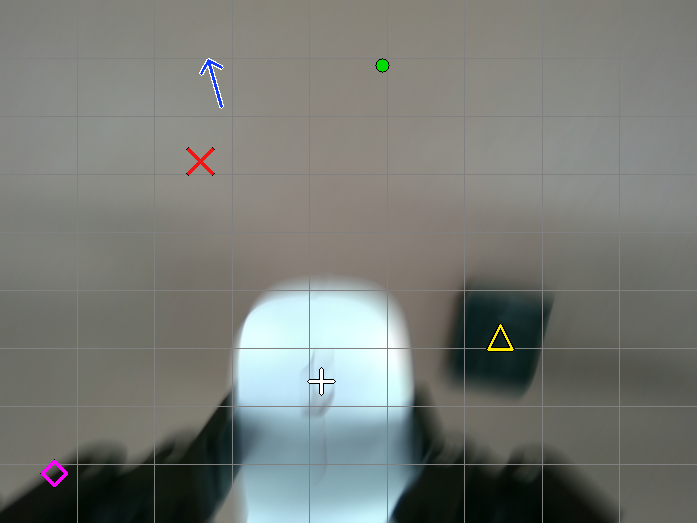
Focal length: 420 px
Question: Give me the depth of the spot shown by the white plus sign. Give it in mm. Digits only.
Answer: 143

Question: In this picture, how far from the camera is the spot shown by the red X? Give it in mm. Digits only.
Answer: 344

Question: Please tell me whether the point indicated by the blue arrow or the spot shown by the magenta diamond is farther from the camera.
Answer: point indicated by the blue arrow

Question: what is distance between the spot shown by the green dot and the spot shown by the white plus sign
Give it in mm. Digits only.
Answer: 272

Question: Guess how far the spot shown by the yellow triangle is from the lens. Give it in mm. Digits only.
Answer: 356

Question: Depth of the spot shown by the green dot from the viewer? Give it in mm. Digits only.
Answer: 329

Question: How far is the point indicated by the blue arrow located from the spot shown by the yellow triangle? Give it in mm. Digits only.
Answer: 327

